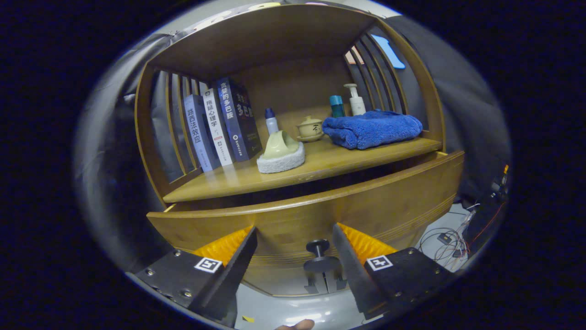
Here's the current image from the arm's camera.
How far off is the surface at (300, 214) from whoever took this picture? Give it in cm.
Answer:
~13.7 cm
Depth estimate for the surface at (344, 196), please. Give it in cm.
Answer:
~13.4 cm
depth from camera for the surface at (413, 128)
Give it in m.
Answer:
~0.203 m
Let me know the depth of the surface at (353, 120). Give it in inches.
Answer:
~9.3 in
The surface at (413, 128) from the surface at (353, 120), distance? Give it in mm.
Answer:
~120 mm
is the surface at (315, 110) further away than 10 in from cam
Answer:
yes
